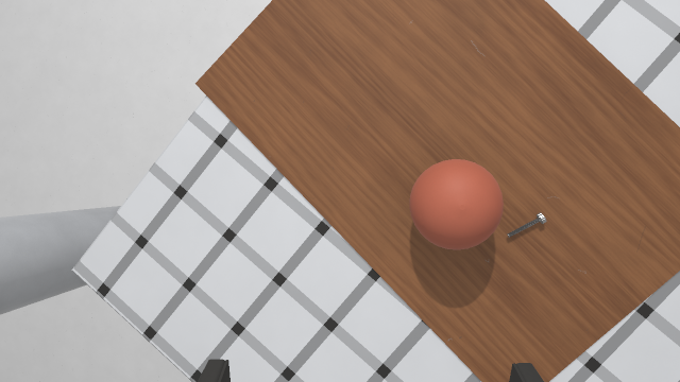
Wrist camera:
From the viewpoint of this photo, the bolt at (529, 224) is 283mm away.
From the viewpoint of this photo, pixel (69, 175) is 1162mm away.
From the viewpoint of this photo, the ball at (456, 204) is 238mm away.
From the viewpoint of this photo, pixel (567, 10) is 282mm away.
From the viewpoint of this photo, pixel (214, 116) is 315mm away.
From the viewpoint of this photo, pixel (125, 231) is 327mm away.
